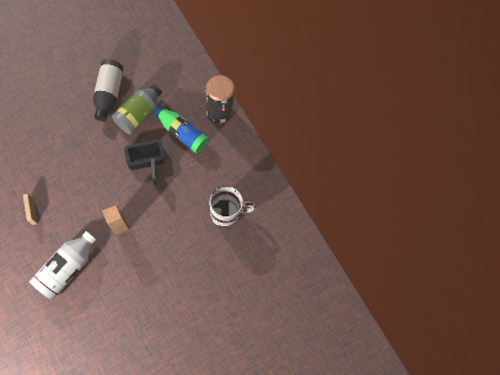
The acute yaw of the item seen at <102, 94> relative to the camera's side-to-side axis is 83°.
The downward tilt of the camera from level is 70°.
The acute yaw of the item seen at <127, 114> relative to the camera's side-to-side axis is 51°.
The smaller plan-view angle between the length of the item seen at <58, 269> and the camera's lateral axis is 52°.
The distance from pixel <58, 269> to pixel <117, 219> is 166 mm.
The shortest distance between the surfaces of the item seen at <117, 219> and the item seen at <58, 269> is 41 mm.
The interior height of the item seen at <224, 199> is 88 mm.
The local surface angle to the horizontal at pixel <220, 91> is 2°.
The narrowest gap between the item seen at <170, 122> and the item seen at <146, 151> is 34 mm.
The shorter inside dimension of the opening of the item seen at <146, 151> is 37 mm.
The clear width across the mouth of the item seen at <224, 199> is 68 mm.
